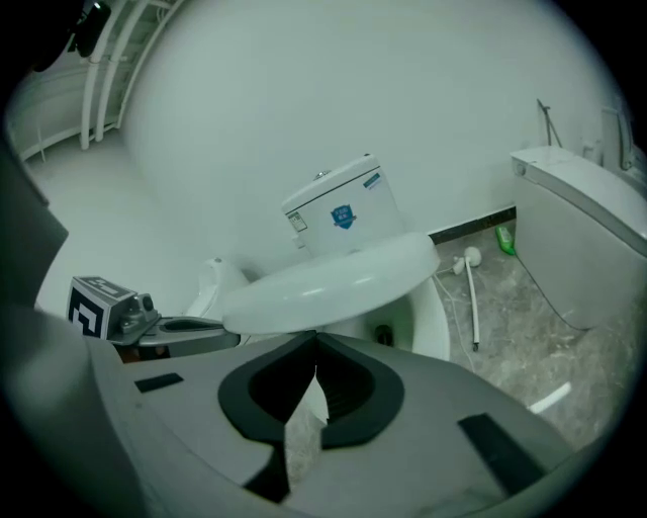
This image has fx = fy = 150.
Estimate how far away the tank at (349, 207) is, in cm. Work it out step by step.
Actual size ≈ 31.6 cm
Edge pixels: (295, 229), (390, 191)
Size in pixels = √((390 − 295)² + (229 − 191)²) = 102 px
Depth = focal length × actual size / size in pixels = 150 × 31.6 / 102 = 46.5 cm
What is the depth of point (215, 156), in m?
0.745
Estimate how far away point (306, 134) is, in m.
0.628
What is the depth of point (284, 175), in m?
0.776
